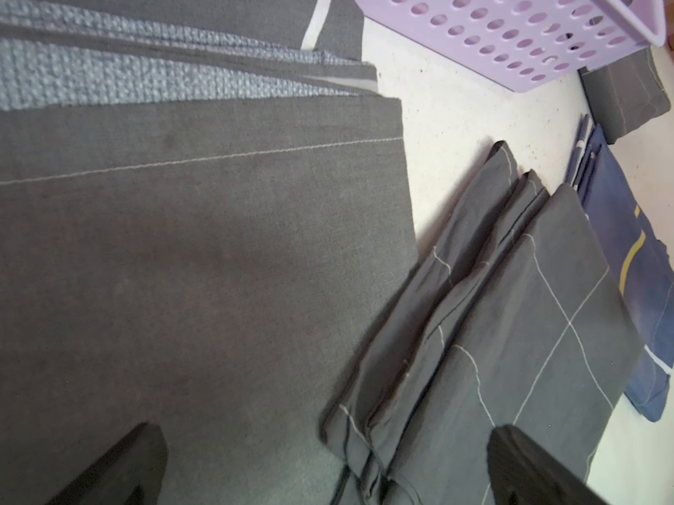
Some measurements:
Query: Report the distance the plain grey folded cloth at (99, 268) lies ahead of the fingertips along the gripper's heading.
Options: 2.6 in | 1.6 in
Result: 1.6 in
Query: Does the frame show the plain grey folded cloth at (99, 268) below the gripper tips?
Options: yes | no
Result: no
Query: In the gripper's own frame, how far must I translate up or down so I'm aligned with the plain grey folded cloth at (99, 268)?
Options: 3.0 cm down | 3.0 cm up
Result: 3.0 cm up
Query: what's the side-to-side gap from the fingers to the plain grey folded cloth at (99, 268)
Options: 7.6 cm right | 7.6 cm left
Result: 7.6 cm left
